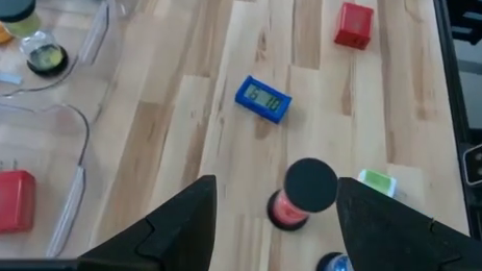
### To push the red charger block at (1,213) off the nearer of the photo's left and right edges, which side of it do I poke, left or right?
right

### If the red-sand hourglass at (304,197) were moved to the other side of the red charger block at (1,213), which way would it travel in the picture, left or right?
left

